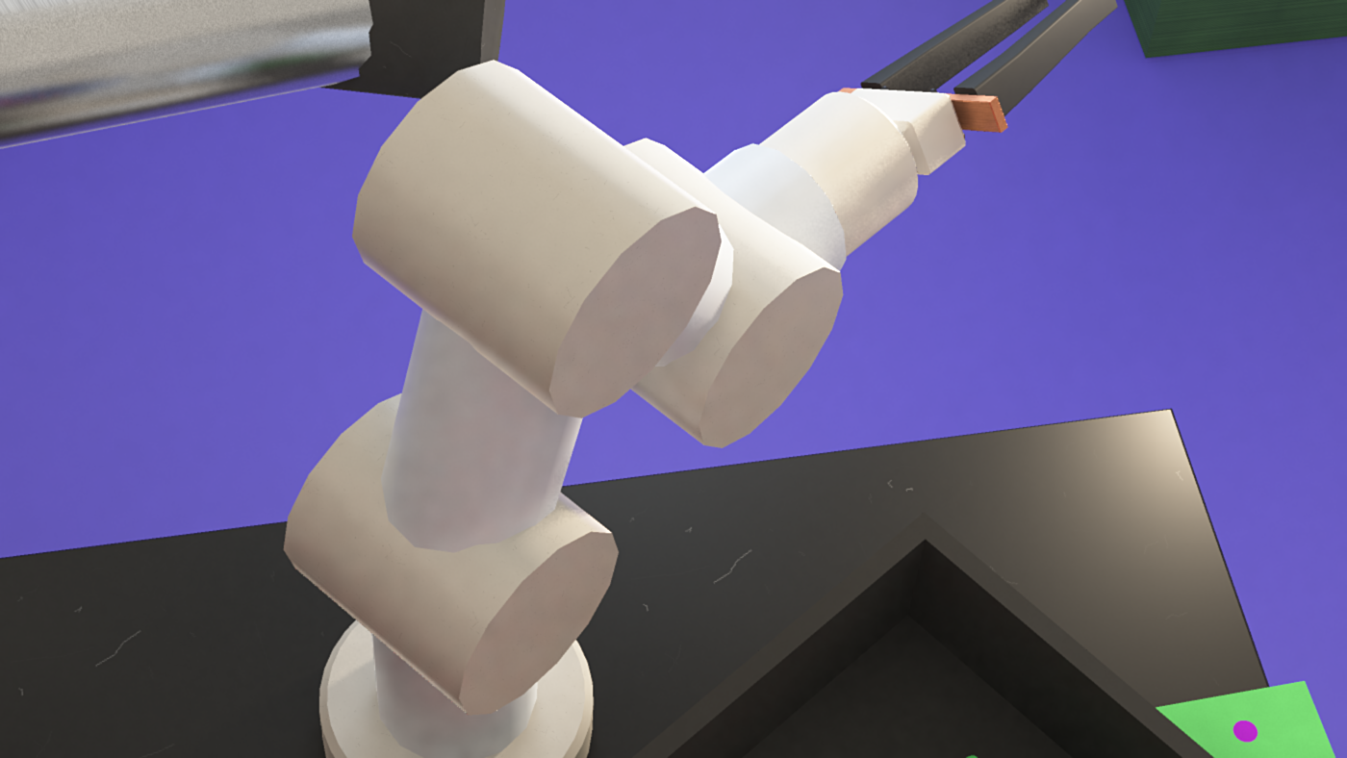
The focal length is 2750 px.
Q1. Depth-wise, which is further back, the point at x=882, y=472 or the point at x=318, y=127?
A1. The point at x=318, y=127.

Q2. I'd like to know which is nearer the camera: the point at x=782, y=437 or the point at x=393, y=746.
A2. The point at x=393, y=746.

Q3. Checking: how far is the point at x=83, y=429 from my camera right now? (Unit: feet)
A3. About 7.2 feet.

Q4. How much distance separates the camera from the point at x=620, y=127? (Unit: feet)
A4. About 7.9 feet.

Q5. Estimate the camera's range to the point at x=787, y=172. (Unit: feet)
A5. About 4.2 feet.

